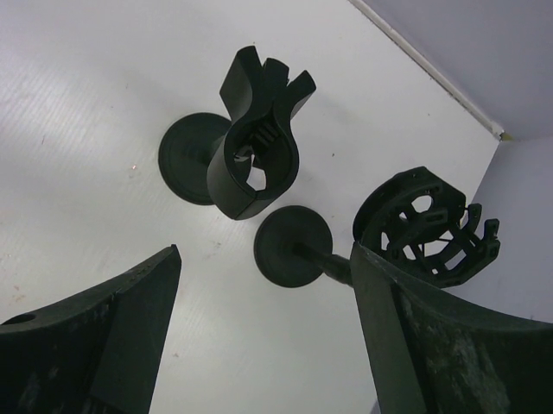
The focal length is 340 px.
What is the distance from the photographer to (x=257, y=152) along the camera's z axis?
222 millimetres

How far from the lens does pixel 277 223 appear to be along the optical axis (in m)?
0.44

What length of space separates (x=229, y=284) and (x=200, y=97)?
0.23 metres

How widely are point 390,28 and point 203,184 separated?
1.164 feet

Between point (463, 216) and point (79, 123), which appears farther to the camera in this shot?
point (79, 123)

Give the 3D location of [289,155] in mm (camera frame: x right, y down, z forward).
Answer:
(6, -30, 190)

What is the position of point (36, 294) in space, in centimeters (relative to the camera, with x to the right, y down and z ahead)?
(-26.1, 9.3, 36.1)

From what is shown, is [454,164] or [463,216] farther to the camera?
[454,164]

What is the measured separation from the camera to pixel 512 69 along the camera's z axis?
1.545 ft

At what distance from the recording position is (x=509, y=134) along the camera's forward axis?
1.948 ft

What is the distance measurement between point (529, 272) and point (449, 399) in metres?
0.52

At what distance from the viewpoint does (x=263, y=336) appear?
45.7 centimetres

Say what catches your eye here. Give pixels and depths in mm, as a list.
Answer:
- clamp stand (255, 147): 220 mm
- shock-mount stand (423, 224): 227 mm

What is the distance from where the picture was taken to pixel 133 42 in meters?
0.38

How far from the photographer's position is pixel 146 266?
116 millimetres

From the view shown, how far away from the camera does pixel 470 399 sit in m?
0.06

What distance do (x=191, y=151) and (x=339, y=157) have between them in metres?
0.20

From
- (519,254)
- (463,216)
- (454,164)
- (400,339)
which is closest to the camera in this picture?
(400,339)
